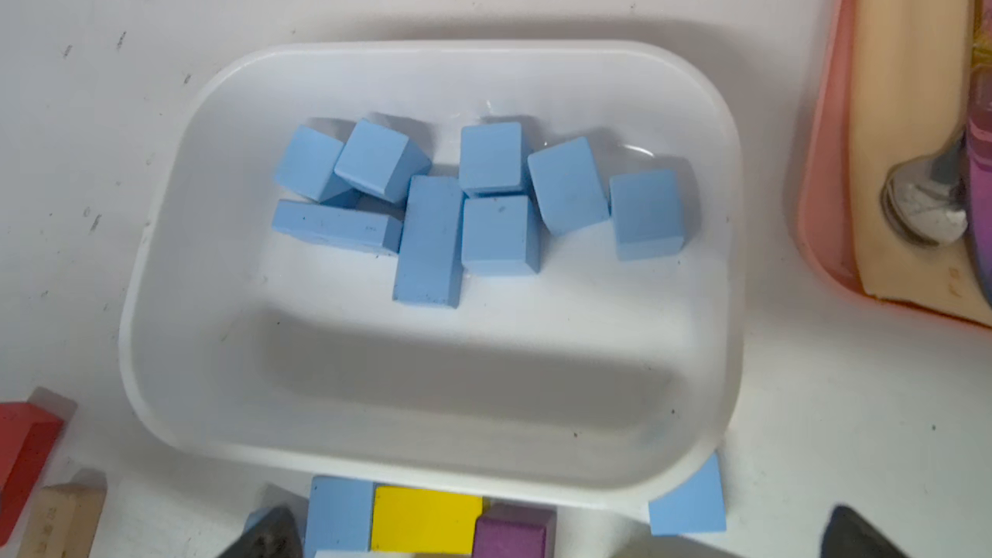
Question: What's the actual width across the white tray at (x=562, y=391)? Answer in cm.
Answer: 16.4

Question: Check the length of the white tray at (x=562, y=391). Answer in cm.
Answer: 24.5

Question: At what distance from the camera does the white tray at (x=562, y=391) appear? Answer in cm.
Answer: 24.4

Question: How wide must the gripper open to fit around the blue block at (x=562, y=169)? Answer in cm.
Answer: 3.0

